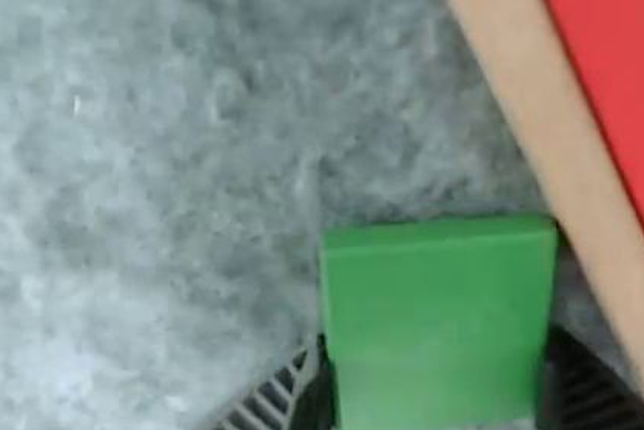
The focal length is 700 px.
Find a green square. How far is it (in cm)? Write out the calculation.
Location: (436, 305)
Opposite edges: (327, 336), (547, 315)
Apparent span = √((547 − 327)² + (336 − 315)²) = 221 px
True span ≈ 3.3 cm
Distance = focal length × true span / apparent span = 700 × 3.3 / 221 = 10.5 cm
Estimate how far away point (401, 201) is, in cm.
10.3
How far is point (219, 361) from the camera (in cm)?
11.5
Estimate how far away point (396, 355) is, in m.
0.11
